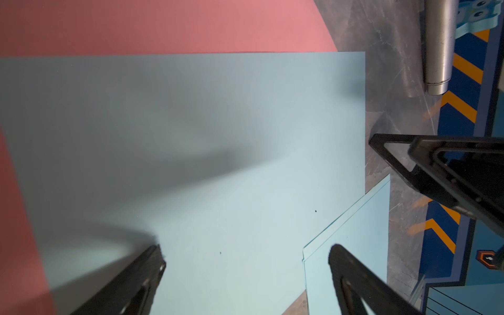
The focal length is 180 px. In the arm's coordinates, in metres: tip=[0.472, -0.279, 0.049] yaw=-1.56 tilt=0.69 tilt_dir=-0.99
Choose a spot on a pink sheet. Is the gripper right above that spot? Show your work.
Pink sheet: pixel (164, 25)
Spot straight below the gripper: (221, 229)
Gap right in the picture ≈ -0.030 m
Gap up in the picture ≈ 0.110 m
Picture right, in the arm's axes = (cos(yaw), sin(yaw)) = (cos(-1.56), sin(-1.56)) = (0.011, -1.000)
Picture up, in the arm's axes = (-sin(yaw), cos(yaw)) = (1.000, 0.011)
Move = gap right · picture right + gap up · picture up = -0.030 · (0.011, -1.000) + 0.110 · (1.000, 0.011) = (0.110, 0.031) m
Target = tip + move = (0.472, -0.279) + (0.110, 0.031) = (0.582, -0.248) m
Length of the move = √(0.110² + 0.031²) = 0.114 m
Lined up (within 0.02 m)? 0.114 ≥ 0.02, so no
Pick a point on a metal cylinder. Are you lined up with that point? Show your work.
Metal cylinder: pixel (439, 46)
Spot straight below the gripper: (221, 229)
Gap right in the picture ≈ 0.366 m
Gap up in the picture ≈ 0.184 m
Picture right, in the arm's axes = (cos(yaw), sin(yaw)) = (cos(-1.56), sin(-1.56)) = (0.011, -1.000)
Picture up, in the arm's axes = (-sin(yaw), cos(yaw)) = (1.000, 0.011)
Move = gap right · picture right + gap up · picture up = 0.366 · (0.011, -1.000) + 0.184 · (1.000, 0.011) = (0.188, -0.364) m
Target = tip + move = (0.472, -0.279) + (0.188, -0.364) = (0.660, -0.643) m
Length of the move = √(0.188² + (-0.364)²) = 0.410 m
Lined up (within 0.02 m)? 0.410 ≥ 0.02, so no
